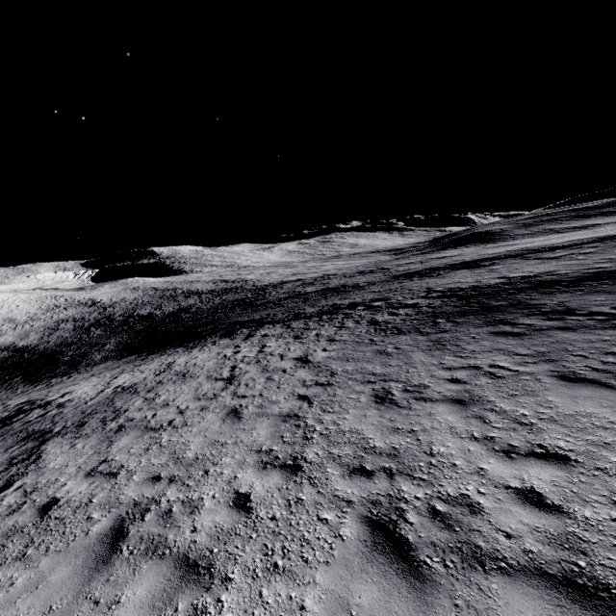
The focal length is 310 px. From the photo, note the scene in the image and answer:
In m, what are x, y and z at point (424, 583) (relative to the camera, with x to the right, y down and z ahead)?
(1.20, 2.84, 3.17)

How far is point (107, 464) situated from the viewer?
725cm

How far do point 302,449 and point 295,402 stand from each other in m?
2.56

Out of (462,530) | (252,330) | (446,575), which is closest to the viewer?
(446,575)

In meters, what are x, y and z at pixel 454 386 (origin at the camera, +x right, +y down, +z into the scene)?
(3.65, 1.95, 7.65)

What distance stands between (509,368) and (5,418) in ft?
75.6

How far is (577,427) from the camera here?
204 inches

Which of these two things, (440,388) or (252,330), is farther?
(252,330)

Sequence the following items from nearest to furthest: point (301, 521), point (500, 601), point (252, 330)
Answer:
point (500, 601), point (301, 521), point (252, 330)

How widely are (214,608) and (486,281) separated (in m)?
21.9

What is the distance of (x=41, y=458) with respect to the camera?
8.46 meters

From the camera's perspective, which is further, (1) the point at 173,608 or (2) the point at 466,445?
(2) the point at 466,445

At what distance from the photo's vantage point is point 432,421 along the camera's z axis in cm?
627

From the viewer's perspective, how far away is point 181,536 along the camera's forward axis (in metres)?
4.46

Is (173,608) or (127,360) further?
(127,360)

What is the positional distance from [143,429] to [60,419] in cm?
635

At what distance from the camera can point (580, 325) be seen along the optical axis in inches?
380

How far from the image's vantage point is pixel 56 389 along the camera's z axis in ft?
86.2

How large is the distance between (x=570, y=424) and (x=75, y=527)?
8.52 m

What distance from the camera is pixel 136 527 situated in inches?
190

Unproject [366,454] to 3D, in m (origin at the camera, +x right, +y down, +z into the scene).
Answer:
(1.06, 2.66, 5.58)

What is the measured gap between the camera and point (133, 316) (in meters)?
72.4

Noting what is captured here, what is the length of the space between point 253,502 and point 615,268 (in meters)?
19.9
